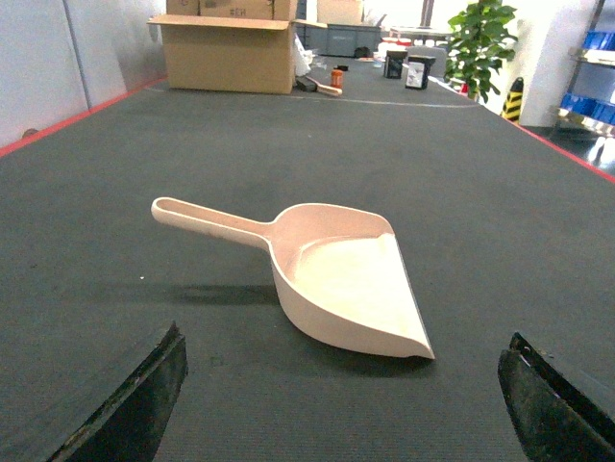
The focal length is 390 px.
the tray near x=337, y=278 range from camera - 456 mm
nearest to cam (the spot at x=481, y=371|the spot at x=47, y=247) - The spot at x=481, y=371
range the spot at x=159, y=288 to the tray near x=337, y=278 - 203 mm
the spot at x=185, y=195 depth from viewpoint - 643 mm
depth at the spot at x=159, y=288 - 430 mm
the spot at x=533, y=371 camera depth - 87 mm
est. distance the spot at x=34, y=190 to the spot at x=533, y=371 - 769 mm
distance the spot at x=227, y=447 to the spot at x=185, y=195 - 453 mm
